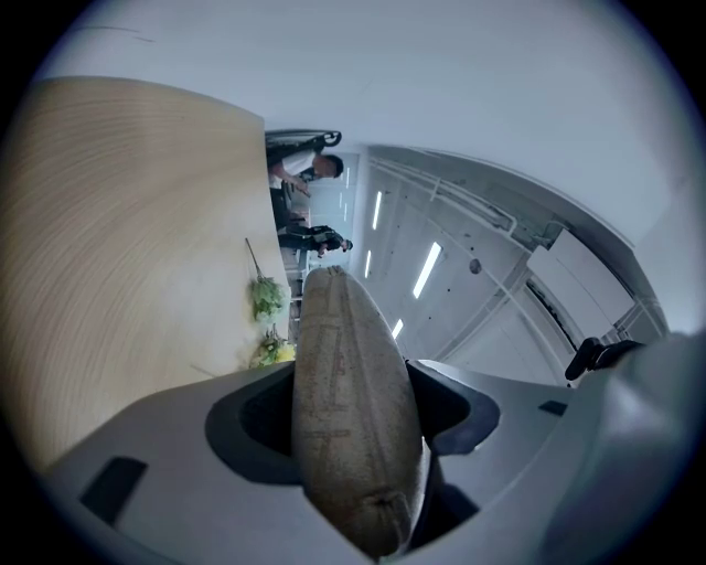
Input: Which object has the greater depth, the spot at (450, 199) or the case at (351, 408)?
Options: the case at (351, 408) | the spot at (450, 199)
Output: the spot at (450, 199)
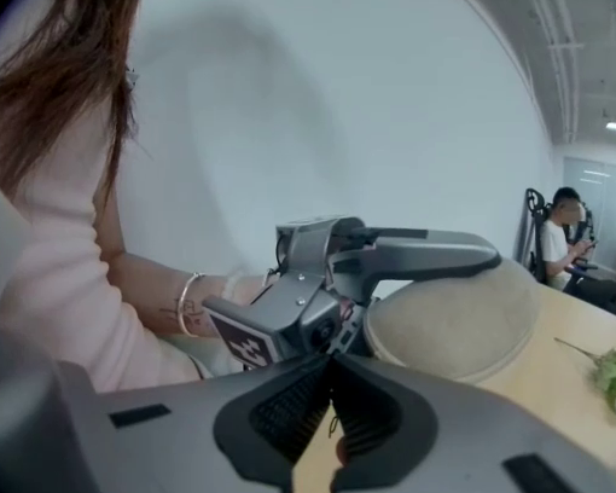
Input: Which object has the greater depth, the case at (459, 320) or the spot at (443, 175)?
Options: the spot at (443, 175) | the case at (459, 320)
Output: the spot at (443, 175)
